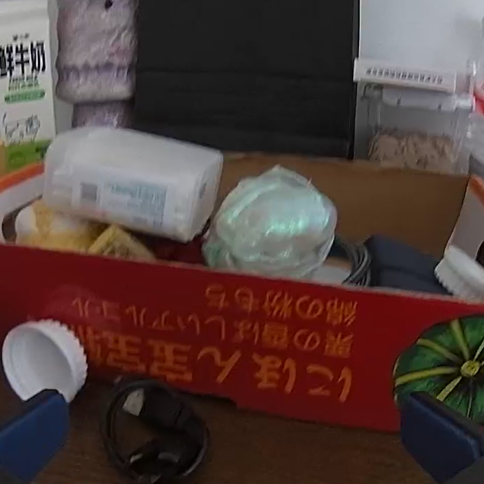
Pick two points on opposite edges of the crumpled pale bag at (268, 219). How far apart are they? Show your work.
Physical span ≈ 6.0 cm
Edges: (215, 213), (335, 228)
Apparent span = √((335 − 215)² + (228 − 213)²) = 121 px
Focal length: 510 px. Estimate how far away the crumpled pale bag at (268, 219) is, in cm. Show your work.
Depth = focal length × physical span ÷ apparent span = 510 × 6.0 ÷ 121 = 25.3 cm
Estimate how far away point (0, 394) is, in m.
0.227
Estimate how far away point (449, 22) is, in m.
0.537
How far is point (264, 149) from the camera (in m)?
0.559
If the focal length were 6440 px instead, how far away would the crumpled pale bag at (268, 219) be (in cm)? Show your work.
Depth = focal length × physical span ÷ apparent span = 6440 × 6.0 ÷ 121 = 319.3 cm
